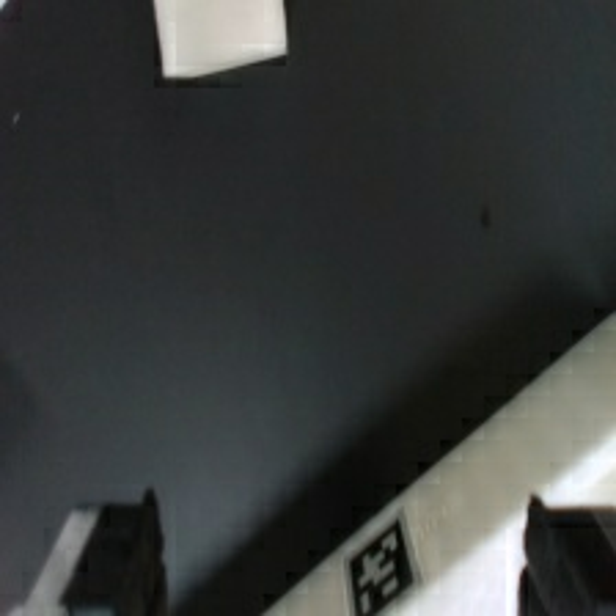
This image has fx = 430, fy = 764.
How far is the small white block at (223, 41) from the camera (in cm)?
10.7
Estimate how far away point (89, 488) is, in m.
0.16
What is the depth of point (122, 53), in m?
0.13
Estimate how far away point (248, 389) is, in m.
0.15
